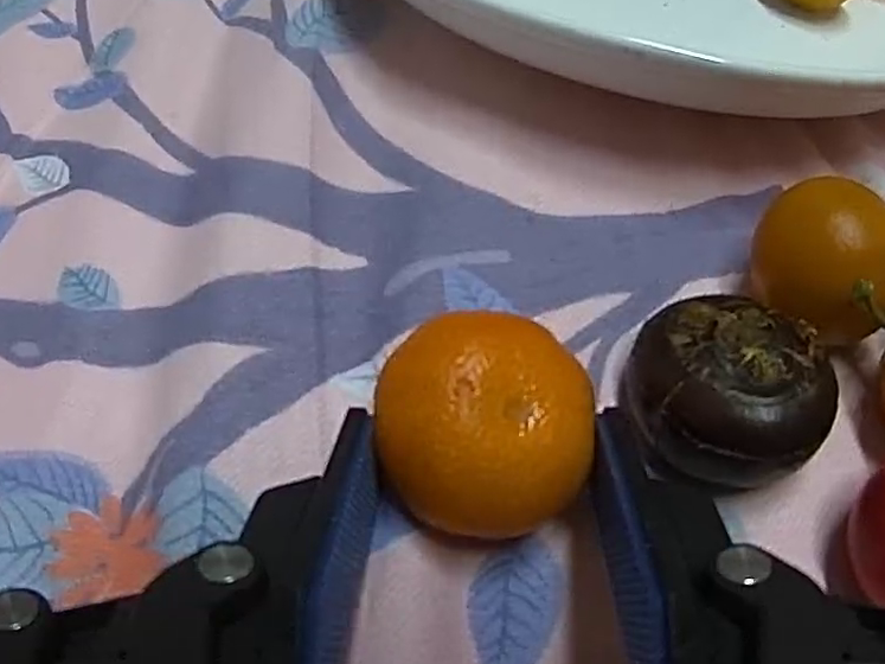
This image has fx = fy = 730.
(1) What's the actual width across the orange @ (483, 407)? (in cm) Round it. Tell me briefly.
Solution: The orange @ (483, 407) measures 3 cm across.
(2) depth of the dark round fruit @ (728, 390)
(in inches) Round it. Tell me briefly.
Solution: The z-distance from the camera to the dark round fruit @ (728, 390) is 5 in.
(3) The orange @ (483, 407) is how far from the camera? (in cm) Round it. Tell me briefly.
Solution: The range from the camera to the orange @ (483, 407) is 11 cm.
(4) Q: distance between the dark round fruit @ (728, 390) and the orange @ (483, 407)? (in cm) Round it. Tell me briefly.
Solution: A string stretched from the dark round fruit @ (728, 390) to the orange @ (483, 407) would measure 4 cm.
